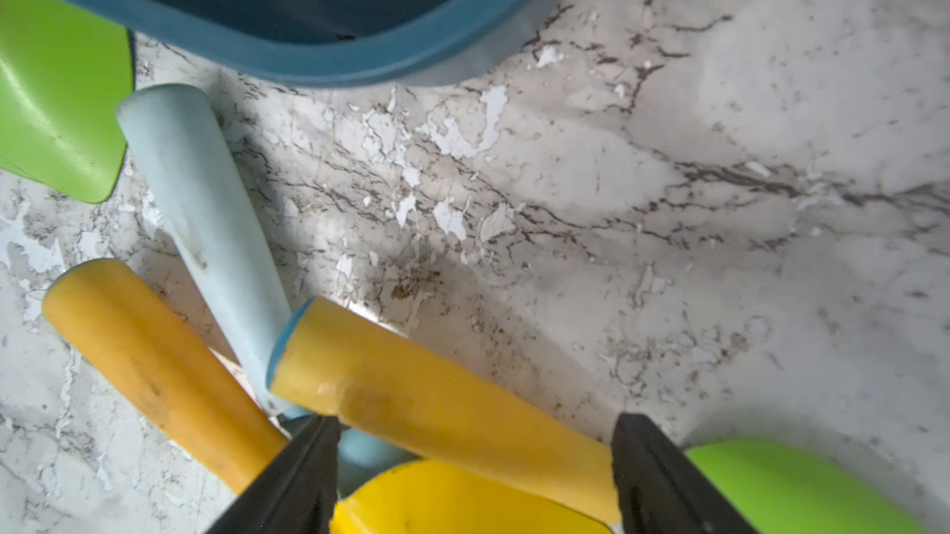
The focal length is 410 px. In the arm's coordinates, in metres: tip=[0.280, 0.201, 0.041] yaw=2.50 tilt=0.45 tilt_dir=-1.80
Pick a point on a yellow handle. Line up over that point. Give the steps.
Yellow handle: at (435, 412)
Where the gripper would land: (478, 412)
Gap right in the picture ≈ -0.010 m
Gap up in the picture ≈ 0.002 m
Picture right, in the arm's axes = (cos(yaw), sin(yaw)) = (cos(2.50), sin(2.50)) = (-0.801, 0.598)
Picture up, in the arm's axes = (-sin(yaw), cos(yaw)) = (-0.598, -0.801)
Move = gap right * picture right + gap up * picture up = -0.010 * (-0.801, 0.598) + 0.002 * (-0.598, -0.801) = (0.007, -0.008) m
Target = tip + move = (0.280, 0.201) + (0.007, -0.008) = (0.287, 0.193) m
Distance to move = sqrt(0.007^2 + (-0.008)^2) = 0.011 m
Lined up already (within 0.02 m)? 0.011 < 0.02, so yes
